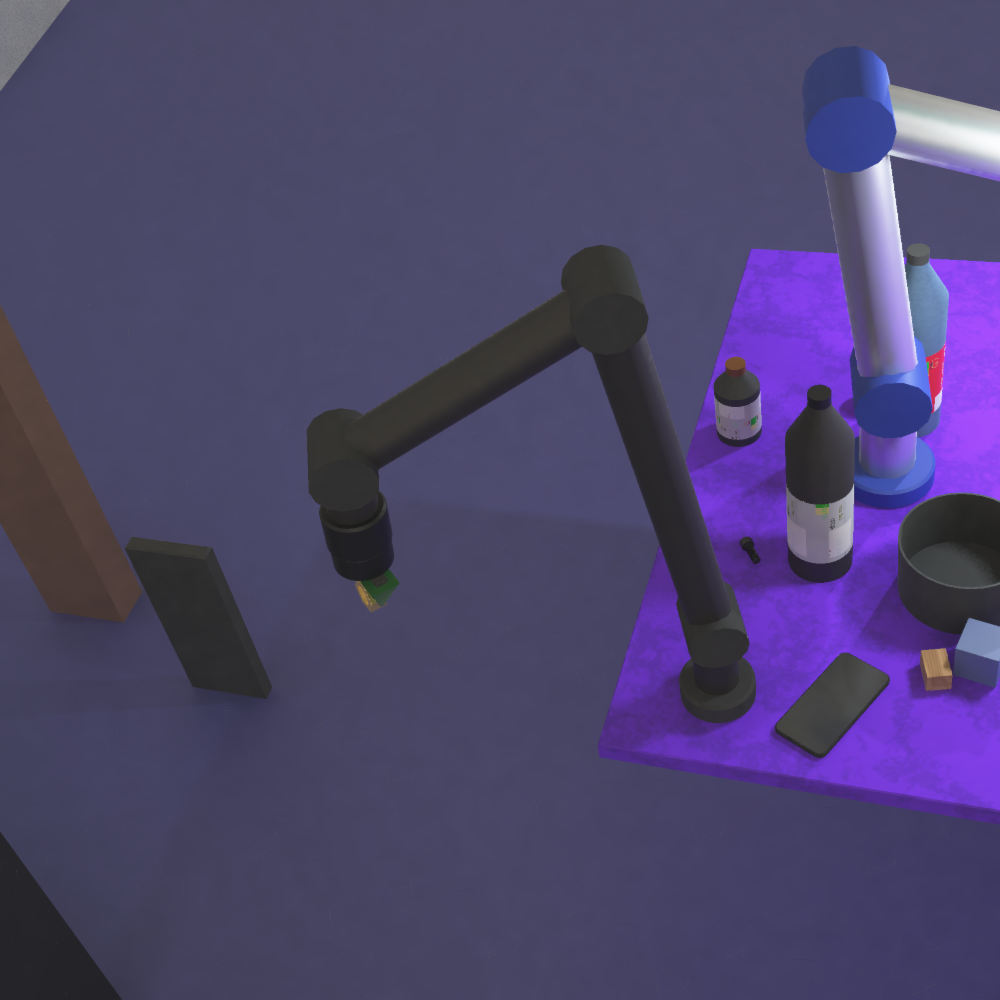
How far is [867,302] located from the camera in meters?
1.901

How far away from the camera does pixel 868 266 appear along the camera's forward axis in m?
1.860

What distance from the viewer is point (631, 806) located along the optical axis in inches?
114.66

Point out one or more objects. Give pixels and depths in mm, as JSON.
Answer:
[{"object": "block", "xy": [978, 653], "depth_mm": 1863}, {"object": "phone", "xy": [832, 704], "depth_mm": 1899}]

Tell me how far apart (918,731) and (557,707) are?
1.315 meters

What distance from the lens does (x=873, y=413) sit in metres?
2.012

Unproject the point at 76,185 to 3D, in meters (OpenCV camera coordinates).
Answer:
(-1.378, -1.023, 4.866)

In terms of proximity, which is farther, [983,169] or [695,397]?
[695,397]

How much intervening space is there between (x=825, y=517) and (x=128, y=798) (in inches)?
69.67

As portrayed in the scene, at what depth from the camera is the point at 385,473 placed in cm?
368.2

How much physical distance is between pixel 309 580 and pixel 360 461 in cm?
196.8

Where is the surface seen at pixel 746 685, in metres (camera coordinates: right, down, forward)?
(0.314, 0.237, 1.908)

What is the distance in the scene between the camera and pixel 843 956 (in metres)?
2.633

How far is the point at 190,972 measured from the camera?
2.809 meters

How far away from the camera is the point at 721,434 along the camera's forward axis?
89.01 inches

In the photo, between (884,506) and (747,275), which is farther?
(747,275)

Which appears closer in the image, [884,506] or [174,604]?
[884,506]

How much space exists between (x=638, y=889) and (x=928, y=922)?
520 mm
